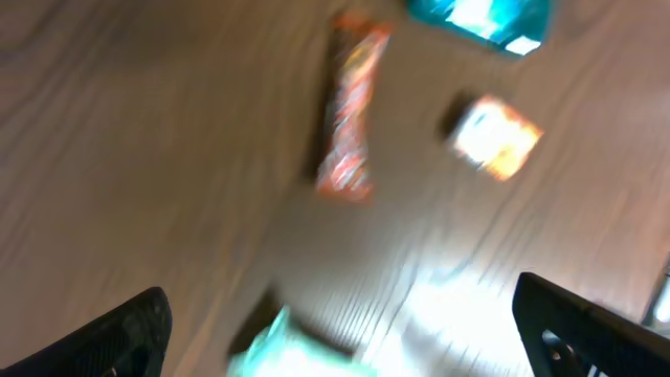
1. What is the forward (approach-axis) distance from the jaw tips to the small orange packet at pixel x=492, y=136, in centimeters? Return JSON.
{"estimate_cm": 26.0}
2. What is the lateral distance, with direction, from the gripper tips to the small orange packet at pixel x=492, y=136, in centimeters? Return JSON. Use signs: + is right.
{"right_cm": 16.0}
